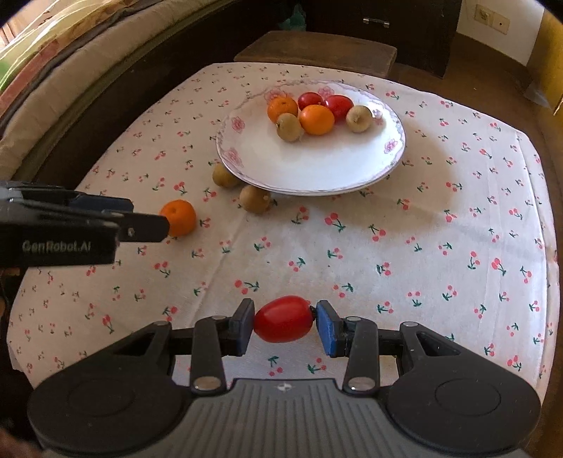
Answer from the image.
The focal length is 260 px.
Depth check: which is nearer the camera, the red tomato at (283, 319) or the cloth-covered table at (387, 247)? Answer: The red tomato
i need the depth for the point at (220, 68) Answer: 38.6 cm
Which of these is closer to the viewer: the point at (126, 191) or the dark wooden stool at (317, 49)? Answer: The point at (126, 191)
